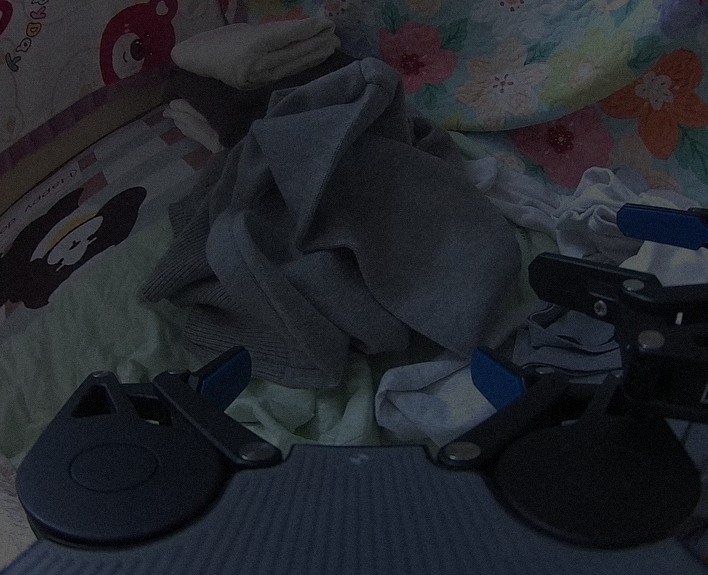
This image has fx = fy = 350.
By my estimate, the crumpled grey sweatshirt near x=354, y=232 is 284 mm from the camera.
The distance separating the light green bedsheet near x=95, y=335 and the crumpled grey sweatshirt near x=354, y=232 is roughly 292 mm.
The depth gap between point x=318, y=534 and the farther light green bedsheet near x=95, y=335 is 258 mm.
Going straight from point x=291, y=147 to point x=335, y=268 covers 108 mm.
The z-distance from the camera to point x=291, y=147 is 276 mm.
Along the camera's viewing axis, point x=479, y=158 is 424 mm out.
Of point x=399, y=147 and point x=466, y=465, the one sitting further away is point x=399, y=147.
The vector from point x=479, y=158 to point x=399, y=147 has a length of 186 mm.
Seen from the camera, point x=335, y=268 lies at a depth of 272 mm.
